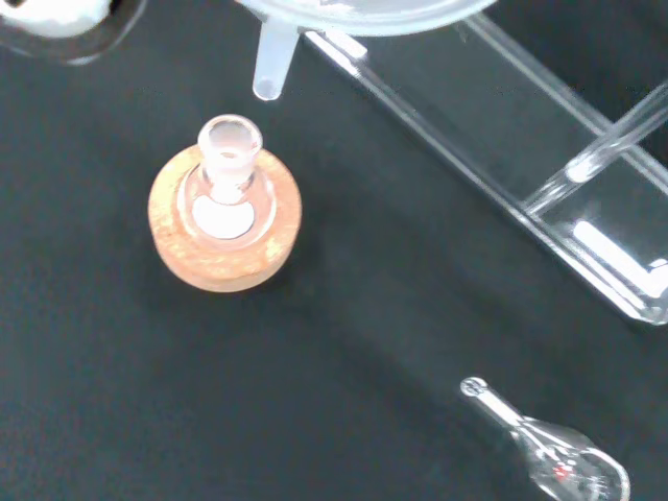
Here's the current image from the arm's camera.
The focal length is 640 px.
Q1. How much more distant than the point at (65,85) is the point at (518,43)? No need to be exact. Tell me briefly.
A1. The point at (518,43) is 8 cm farther back.

Q2. i need the depth for the point at (517,210)
No need to be exact. Tell me briefly.
A2. That's 41 cm.

Q3. Give me the depth of the point at (255,152). No need to be exact. Tell me briefly.
A3. That's 29 cm.

Q4. So how far away from us is the point at (177,386) in this picture? No need to be exact. Tell me briefly.
A4. The camera is 33 cm from the point at (177,386).

